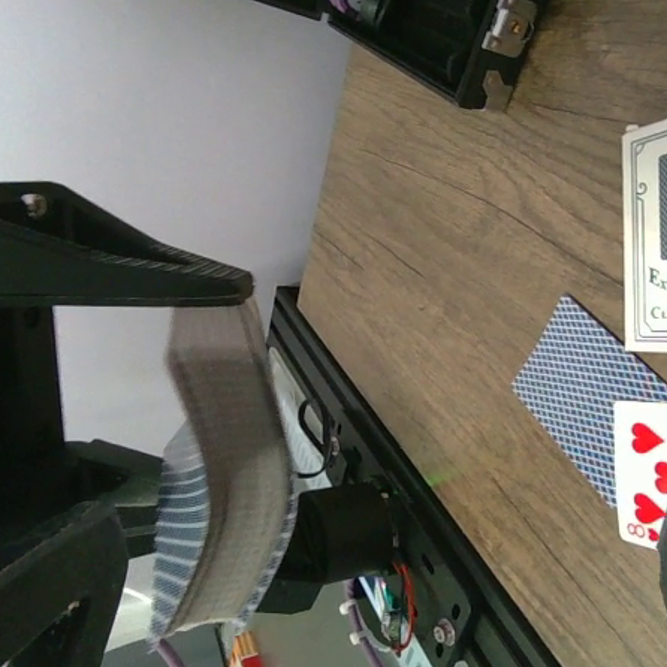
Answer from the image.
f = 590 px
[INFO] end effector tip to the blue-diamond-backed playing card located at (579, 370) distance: 207 mm
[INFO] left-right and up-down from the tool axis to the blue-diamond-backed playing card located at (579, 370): right 91 mm, down 67 mm
